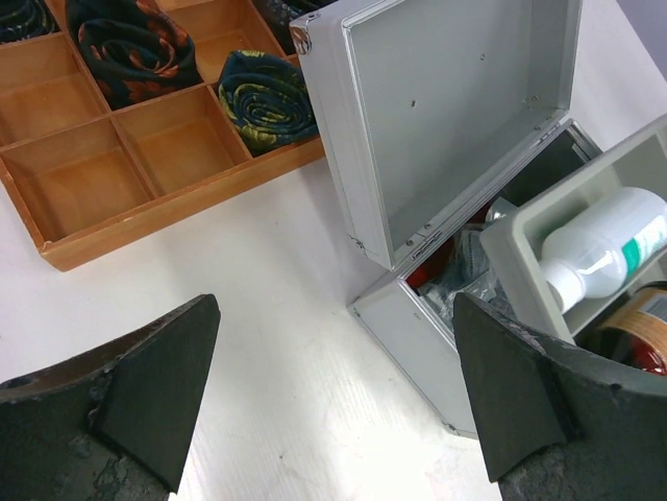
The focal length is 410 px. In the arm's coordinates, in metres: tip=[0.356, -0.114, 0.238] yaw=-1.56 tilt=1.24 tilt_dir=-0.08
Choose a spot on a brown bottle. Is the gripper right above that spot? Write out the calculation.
Brown bottle: at (631, 338)
Going straight down, the gripper lands at: (270, 357)
Offset right in the picture ≈ 0.186 m
Offset up in the picture ≈ -0.004 m
Picture right, in the arm's axes = (cos(yaw), sin(yaw)) = (cos(-1.56), sin(-1.56)) = (0.011, -1.000)
Picture up, in the arm's axes = (-sin(yaw), cos(yaw)) = (1.000, 0.011)
Move = offset right × picture right + offset up × picture up = 0.186 × (0.011, -1.000) + (-0.004) × (1.000, 0.011) = (-0.002, -0.186) m
New position = tip + move = (0.356, -0.114) + (-0.002, -0.186) = (0.354, -0.300) m
Length of the move = √((-0.002)² + (-0.186)²) = 0.186 m
Lined up (within 0.02 m)? 0.186 ≥ 0.02, so no
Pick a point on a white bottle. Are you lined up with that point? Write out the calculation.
White bottle: at (598, 249)
Going straight down, the gripper lands at: (270, 357)
Offset right in the picture ≈ 0.150 m
Offset up in the picture ≈ 0.038 m
Picture right, in the arm's axes = (cos(yaw), sin(yaw)) = (cos(-1.56), sin(-1.56)) = (0.011, -1.000)
Picture up, in the arm's axes = (-sin(yaw), cos(yaw)) = (1.000, 0.011)
Move = offset right × picture right + offset up × picture up = 0.150 × (0.011, -1.000) + 0.038 × (1.000, 0.011) = (0.040, -0.150) m
New position = tip + move = (0.356, -0.114) + (0.040, -0.150) = (0.396, -0.264) m
Length of the move = √(0.040² + (-0.150)²) = 0.155 m
Lined up (within 0.02 m)? 0.155 ≥ 0.02, so no
